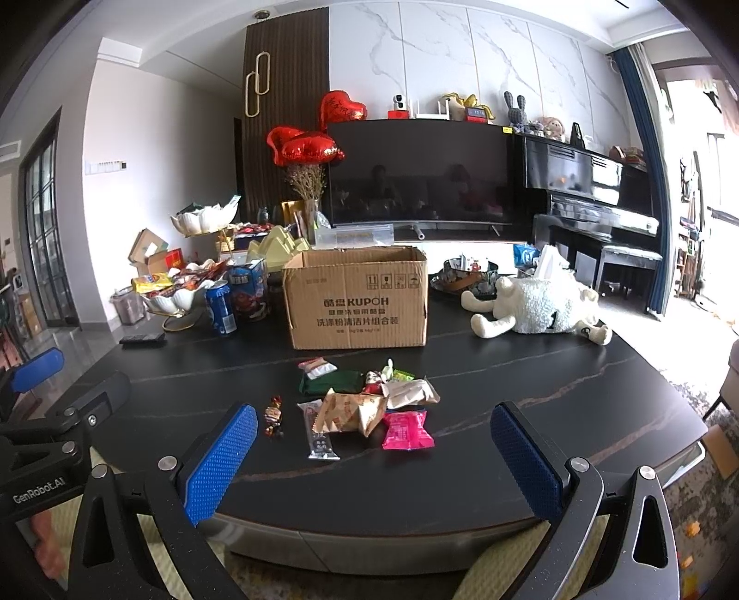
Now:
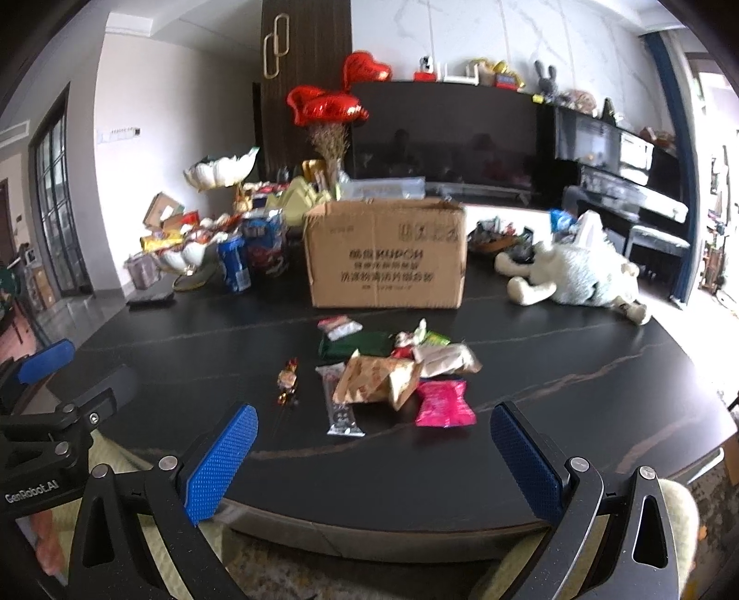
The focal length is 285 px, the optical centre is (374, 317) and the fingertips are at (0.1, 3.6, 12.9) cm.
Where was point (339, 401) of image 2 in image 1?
[317, 431]
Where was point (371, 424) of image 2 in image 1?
[345, 449]
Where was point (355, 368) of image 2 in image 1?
[331, 403]
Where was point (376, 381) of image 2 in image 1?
[348, 413]
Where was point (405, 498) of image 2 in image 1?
[376, 509]
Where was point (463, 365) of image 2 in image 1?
[424, 397]
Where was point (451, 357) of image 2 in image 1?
[413, 390]
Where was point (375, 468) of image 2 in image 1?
[350, 485]
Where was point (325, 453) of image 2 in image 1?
[307, 474]
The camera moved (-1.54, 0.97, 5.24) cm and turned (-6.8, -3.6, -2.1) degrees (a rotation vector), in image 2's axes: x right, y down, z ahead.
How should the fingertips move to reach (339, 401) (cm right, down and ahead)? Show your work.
Same point in image 1: (317, 431)
Lens distortion: too large to triangulate
Depth by eye ≈ 27.1 cm
Right of the camera ≈ -3.5 cm
Down from the camera ≈ 8.3 cm
From the fingertips = (right, down, depth) - fingertips = (-3.5, 8.3, 27.1) - (0.1, 3.6, 12.9) = (-3.6, 4.7, 14.2) cm
Between the fingers? no
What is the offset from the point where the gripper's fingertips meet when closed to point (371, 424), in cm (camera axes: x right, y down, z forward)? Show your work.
Same point in image 1: (345, 449)
Lens distortion: too large to triangulate
Depth by eye ≈ 26.5 cm
Right of the camera ≈ -0.3 cm
Down from the camera ≈ 10.4 cm
From the fingertips = (right, down, depth) - fingertips = (-0.3, 10.4, 26.5) - (0.1, 3.6, 12.9) = (-0.4, 6.8, 13.6) cm
Between the fingers? no
